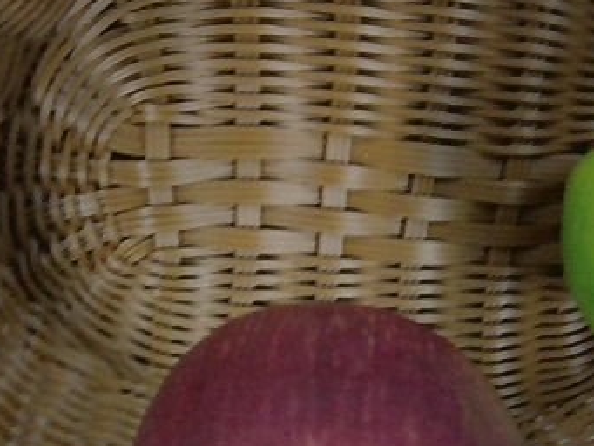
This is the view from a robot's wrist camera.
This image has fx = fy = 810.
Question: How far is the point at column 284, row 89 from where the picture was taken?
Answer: It's 279 millimeters away.

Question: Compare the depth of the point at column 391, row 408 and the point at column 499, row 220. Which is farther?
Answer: The point at column 499, row 220, by depth.

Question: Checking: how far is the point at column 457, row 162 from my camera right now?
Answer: Around 295 millimeters.

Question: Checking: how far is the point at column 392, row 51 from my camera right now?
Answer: I'd estimate 282 millimeters.

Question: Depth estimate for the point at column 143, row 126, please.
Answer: Around 274 millimeters.

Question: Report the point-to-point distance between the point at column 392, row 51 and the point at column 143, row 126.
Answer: My estimate is 89 millimeters.

